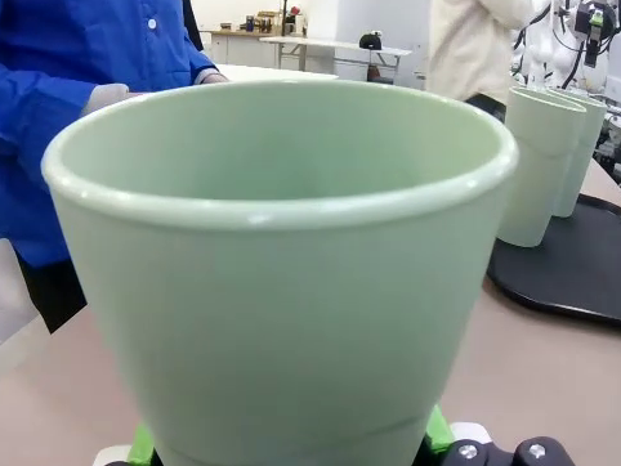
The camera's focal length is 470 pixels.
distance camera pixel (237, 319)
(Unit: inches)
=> ~2.1 in
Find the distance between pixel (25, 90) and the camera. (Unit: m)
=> ~0.403 m
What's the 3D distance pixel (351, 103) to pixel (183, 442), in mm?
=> ~81 mm
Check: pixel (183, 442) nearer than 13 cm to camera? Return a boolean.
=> True
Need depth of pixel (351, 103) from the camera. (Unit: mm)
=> ~106 mm
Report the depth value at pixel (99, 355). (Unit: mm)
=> ~279 mm
